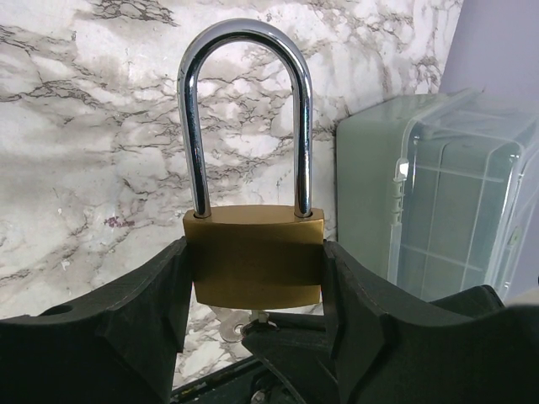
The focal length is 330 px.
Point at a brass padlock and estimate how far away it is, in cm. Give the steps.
Location: (255, 254)
Opposite edges: (244, 19), (257, 309)
Size in pixels = sqrt((257 - 244)**2 + (309 - 19)**2) = 290 px
True size ~ 11.3 cm
Depth = focal length * true size / size in pixels = 330 * 11.3 / 290 = 12.9 cm
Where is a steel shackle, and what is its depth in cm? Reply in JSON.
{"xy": [234, 29], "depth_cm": 10.1}
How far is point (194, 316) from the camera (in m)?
0.370
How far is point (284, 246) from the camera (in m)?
0.134
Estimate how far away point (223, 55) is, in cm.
30.3
